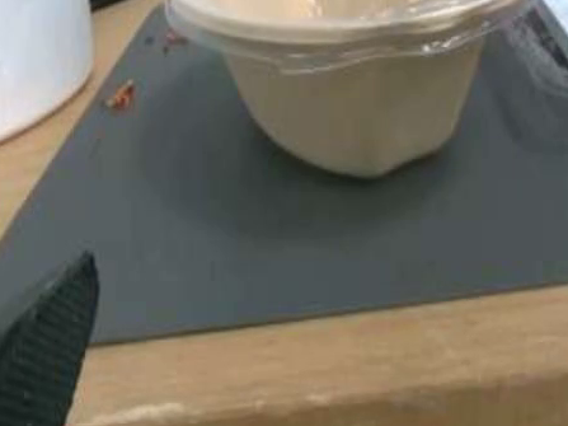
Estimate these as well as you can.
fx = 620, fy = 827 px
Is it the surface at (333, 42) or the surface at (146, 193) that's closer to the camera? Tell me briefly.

The surface at (333, 42), I think.

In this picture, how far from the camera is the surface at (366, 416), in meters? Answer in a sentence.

The surface at (366, 416) sits about 0.190 meters away.

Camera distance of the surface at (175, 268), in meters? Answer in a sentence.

The depth is 0.254 meters.

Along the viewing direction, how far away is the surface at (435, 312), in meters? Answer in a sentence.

The depth is 0.209 meters.

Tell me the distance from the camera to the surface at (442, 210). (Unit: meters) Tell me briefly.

Roughly 0.251 meters from the viewpoint.

